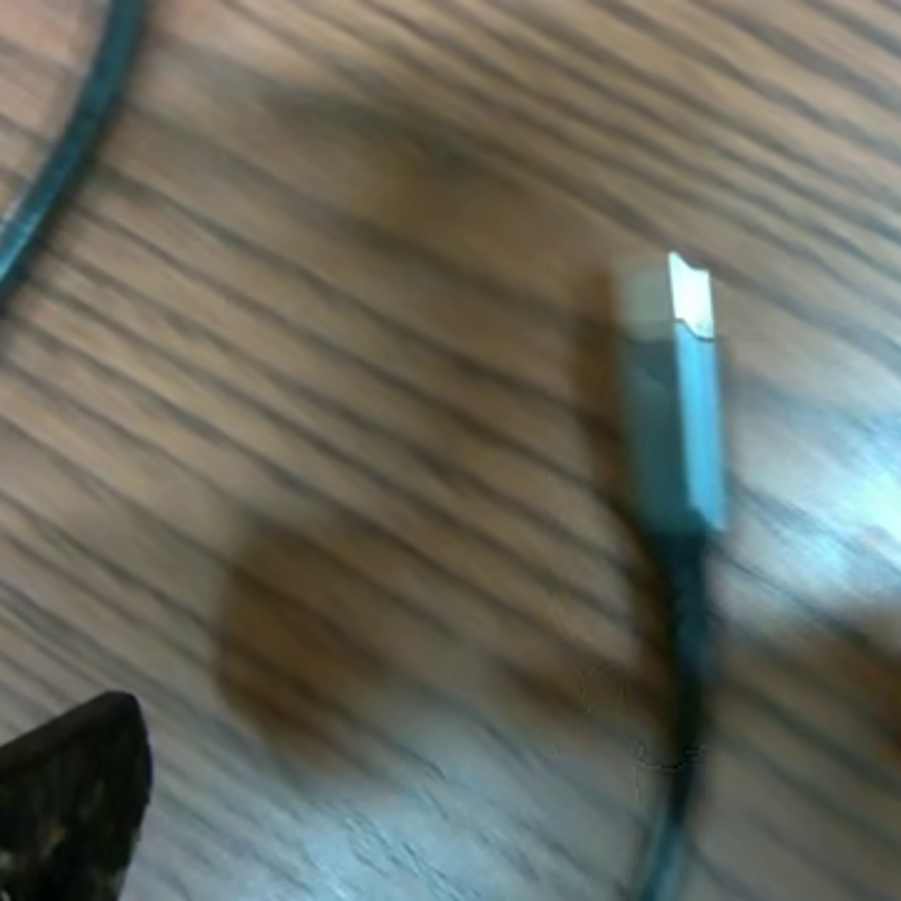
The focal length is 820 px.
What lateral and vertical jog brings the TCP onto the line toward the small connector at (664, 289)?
Right: 16 millimeters and up: 45 millimeters.

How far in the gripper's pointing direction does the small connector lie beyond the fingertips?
31 millimeters.

